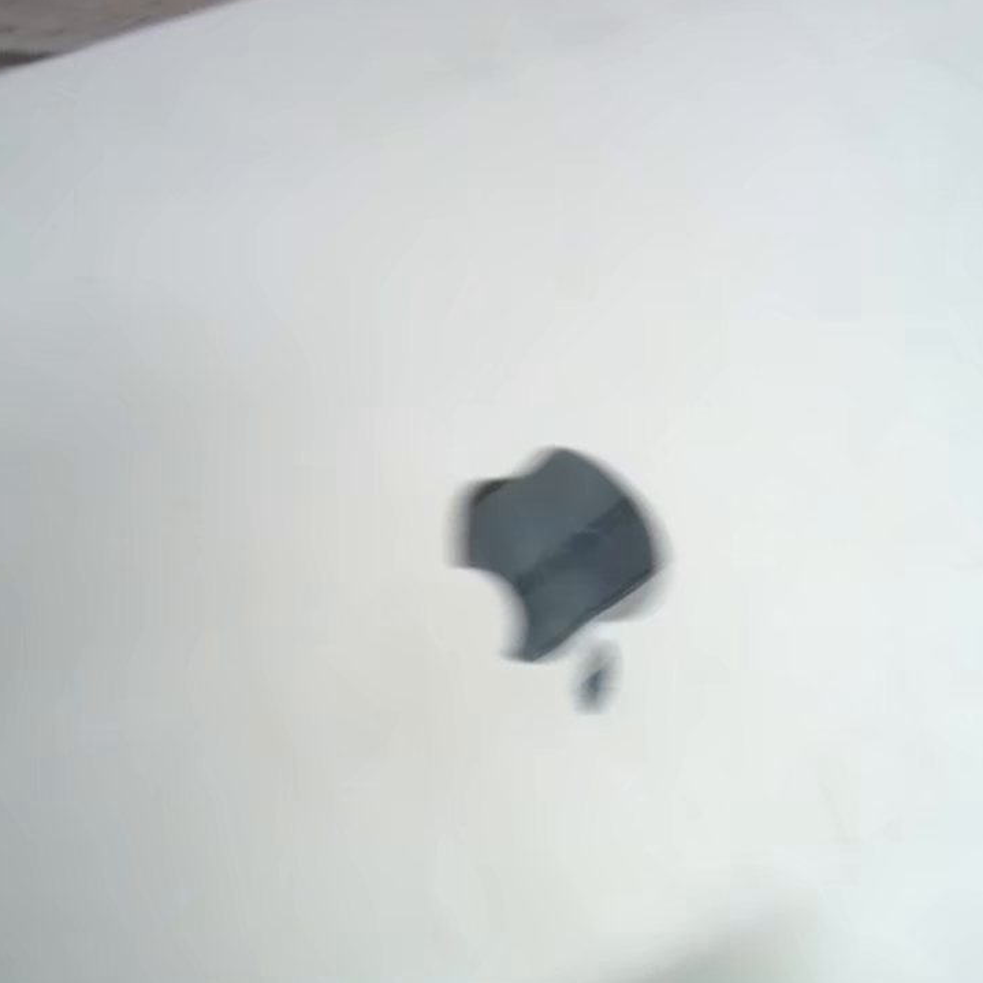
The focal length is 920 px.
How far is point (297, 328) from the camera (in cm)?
15.7
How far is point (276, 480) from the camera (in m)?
0.149
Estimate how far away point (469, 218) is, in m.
0.166
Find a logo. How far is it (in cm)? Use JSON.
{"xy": [558, 553], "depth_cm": 15.1}
